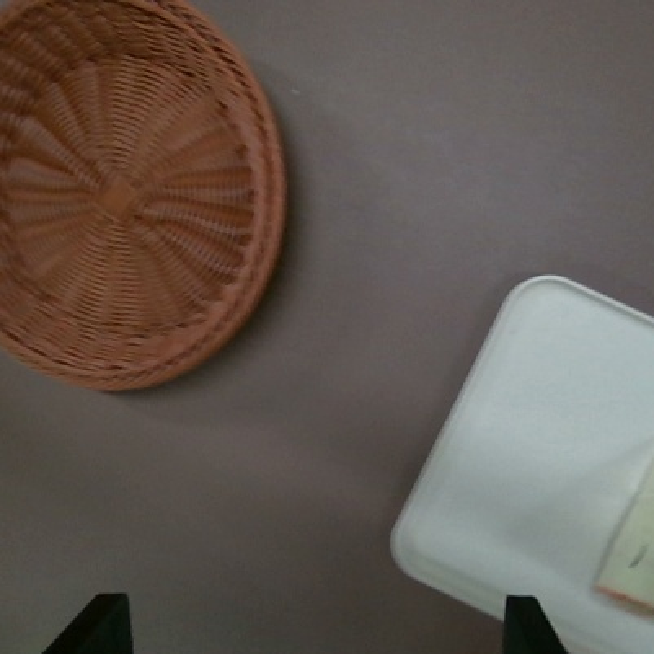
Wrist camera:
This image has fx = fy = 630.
Q1. The tray at pixel x=545, y=410: nearer than 30cm to the end effector's fingertips?
A1. nope

